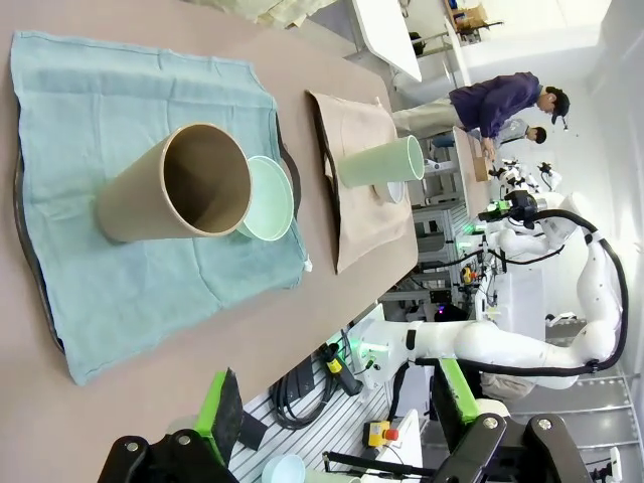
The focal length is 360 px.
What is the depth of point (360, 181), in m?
0.735
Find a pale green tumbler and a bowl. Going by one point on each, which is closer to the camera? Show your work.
Pale green tumbler: pixel (396, 160), depth ≈ 66.8 cm
Bowl: pixel (269, 216), depth ≈ 48.7 cm
Compare the depths: 48.7 < 66.8
Closer: bowl
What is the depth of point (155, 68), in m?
0.388
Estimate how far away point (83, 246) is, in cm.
30.9
